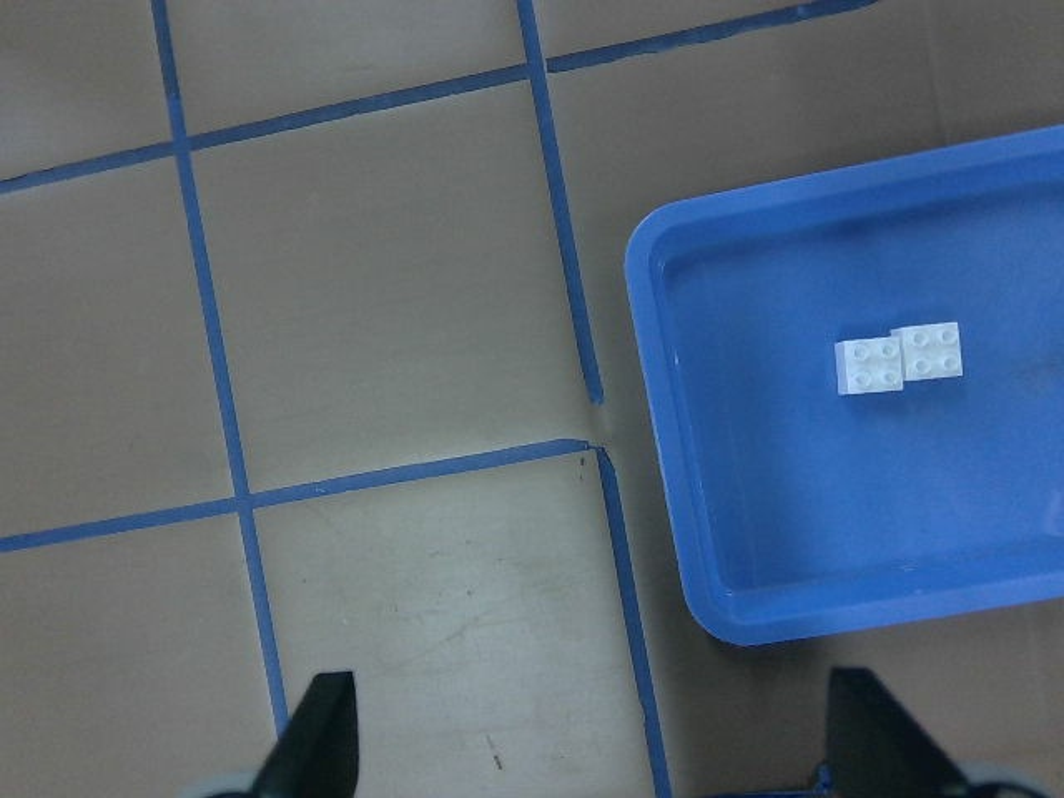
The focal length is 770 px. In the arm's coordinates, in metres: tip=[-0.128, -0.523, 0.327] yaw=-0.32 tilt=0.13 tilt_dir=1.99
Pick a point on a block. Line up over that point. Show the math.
Block: pixel (870, 361)
Going straight down, the gripper lands at: (602, 486)
Gap right in the image ≈ 0.160 m
Gap up in the image ≈ 0.076 m
Image right, in the arm's axes = (cos(yaw), sin(yaw)) = (cos(-0.32), sin(-0.32)) = (0.949, -0.315)
Image up, in the arm's axes = (-sin(yaw), cos(yaw)) = (0.315, 0.949)
Move = gap right × image right + gap up × image up = 0.160 × (0.949, -0.315) + 0.076 × (0.315, 0.949) = (0.176, 0.022) m
Goal = tip + move = (-0.128, -0.523) + (0.176, 0.022) = (0.048, -0.501) m
Distance to move = √(0.176² + 0.022²) = 0.177 m
Lined up before moving (within 0.02 m)? 0.177 ≥ 0.02, so no
